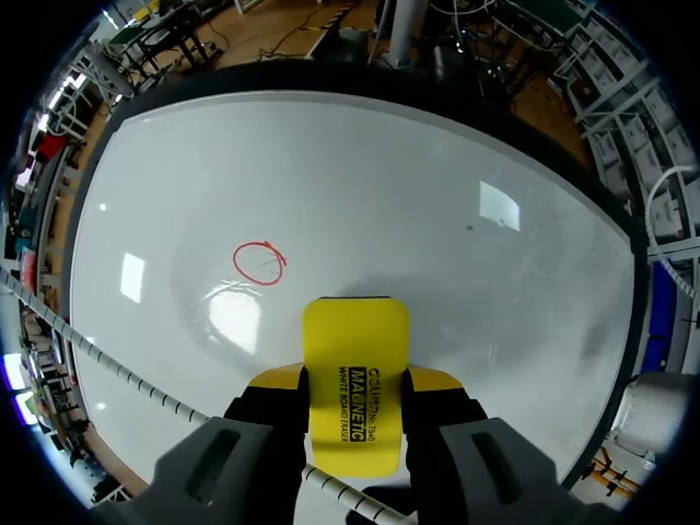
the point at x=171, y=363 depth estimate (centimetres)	14.2
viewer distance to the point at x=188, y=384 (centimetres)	14.0
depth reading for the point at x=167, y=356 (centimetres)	14.2
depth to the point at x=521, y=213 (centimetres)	15.6
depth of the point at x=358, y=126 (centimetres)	16.0
